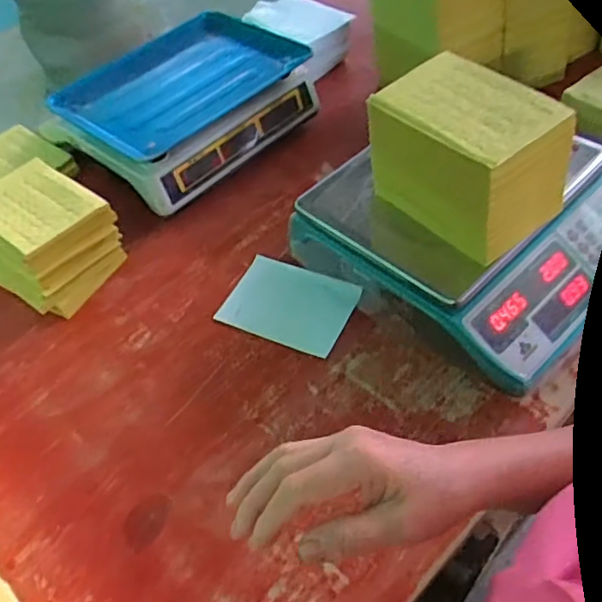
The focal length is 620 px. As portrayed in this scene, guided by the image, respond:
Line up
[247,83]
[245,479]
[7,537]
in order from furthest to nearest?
[247,83] → [7,537] → [245,479]

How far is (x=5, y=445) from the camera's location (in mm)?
662

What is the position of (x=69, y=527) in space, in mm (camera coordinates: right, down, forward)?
(-222, 218, 596)

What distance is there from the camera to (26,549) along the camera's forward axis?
0.584 meters

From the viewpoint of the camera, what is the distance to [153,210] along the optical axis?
33.30 inches

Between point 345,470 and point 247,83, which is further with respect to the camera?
point 247,83

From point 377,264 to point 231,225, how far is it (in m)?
0.273

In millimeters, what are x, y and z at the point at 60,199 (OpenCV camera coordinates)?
(-293, -124, 754)

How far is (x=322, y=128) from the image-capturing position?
37.48 inches

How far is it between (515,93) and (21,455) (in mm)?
627

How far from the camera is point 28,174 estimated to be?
2.595 ft

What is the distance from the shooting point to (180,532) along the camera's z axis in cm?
58.1

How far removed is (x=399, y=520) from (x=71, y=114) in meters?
0.722

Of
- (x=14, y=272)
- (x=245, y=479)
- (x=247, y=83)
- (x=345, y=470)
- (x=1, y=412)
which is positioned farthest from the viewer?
(x=247, y=83)

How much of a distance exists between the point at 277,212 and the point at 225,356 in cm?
24.6

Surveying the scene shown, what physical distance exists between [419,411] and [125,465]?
1.000 feet

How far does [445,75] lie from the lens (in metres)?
0.646

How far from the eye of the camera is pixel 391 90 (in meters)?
0.634

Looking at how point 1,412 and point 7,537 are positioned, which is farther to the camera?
point 1,412

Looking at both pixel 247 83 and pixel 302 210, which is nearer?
pixel 302 210

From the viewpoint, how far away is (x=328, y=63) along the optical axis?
3.517 feet

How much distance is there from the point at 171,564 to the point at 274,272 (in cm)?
35.2

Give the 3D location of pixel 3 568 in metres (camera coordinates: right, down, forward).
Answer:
(-0.276, 0.248, 0.575)
